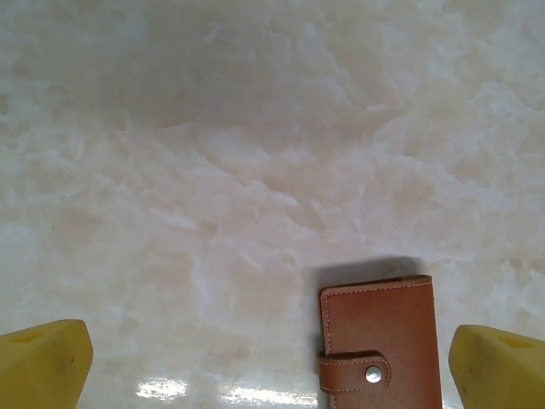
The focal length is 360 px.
How far back from the lens is pixel [324, 394]? In meters, please.
=> From where the picture was taken, pixel [324, 394] is about 0.236 meters away.
What depth would a depth sensor at the camera report for the card holder located at [380, 353]? In meters, please.
=> The range from the camera to the card holder located at [380, 353] is 0.219 meters.
what is distance of pixel [430, 358] to the camera
In meters, please.
=> Pixel [430, 358] sits 0.224 meters from the camera.
please estimate depth for pixel [169, 28]
In meters, please.
=> The z-distance from the camera to pixel [169, 28] is 0.229 meters.
